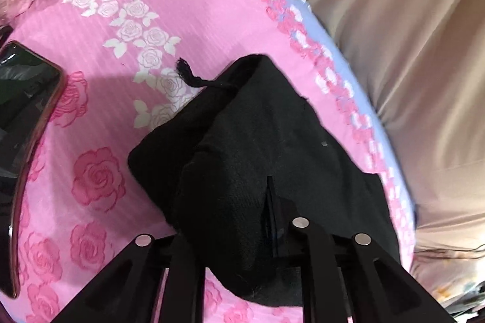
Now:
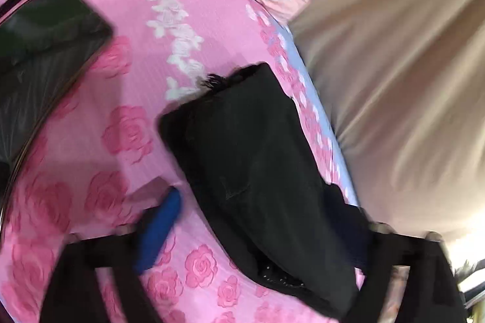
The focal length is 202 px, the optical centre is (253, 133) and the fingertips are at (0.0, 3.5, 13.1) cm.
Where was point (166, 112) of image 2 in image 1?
[137, 143]
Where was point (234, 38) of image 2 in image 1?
[228, 26]
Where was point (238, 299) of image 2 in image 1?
[250, 321]
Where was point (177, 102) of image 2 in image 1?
[150, 127]
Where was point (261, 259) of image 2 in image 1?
[280, 279]
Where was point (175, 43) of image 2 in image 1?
[140, 56]
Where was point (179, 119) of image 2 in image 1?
[156, 149]
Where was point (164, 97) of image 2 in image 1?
[132, 127]
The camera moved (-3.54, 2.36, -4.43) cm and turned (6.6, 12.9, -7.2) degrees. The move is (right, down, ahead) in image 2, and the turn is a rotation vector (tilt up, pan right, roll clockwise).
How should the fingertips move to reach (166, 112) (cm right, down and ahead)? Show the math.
Match in image 1: (137, 143)
Lens distortion: too large to triangulate
Depth ≈ 13.7 cm
Right of the camera ≈ -6.3 cm
Down from the camera ≈ -1.6 cm
From the fingertips = (right, down, depth) − fingertips = (-6.3, -1.6, 13.7) − (0.0, 3.5, 13.1) = (-6.3, -5.1, 0.6) cm
Is that point where the fingertips would close? no
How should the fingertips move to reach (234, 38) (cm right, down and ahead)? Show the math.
Match in image 1: (228, 26)
Lens distortion: significant, but it mostly cancels in the depth
Corrected for the turn = (228, 26) rotated by (-6.6, -12.9, 7.2) degrees = (195, 45)
Shift in x = 195 − 234 = -39 px
Pixels from centre = 195 − 253 = -58 px
Depth = (focal length × move right − pixels from centre × move ahead) ÷ shift = (202 × (-3.54) − (-58) × (-4.43)) ÷ (-39) = (-715.08 − 256.94) ÷ (-39) = -972.02 ÷ (-39) = 24.9 cm
Right of the camera ≈ -2.6 cm
Down from the camera ≈ -12.8 cm
From the fingertips = (right, down, depth) − fingertips = (-2.6, -12.8, 24.9) − (0.0, 3.5, 13.1) = (-2.6, -16.3, 11.8) cm
Is that point where the fingertips would close? no
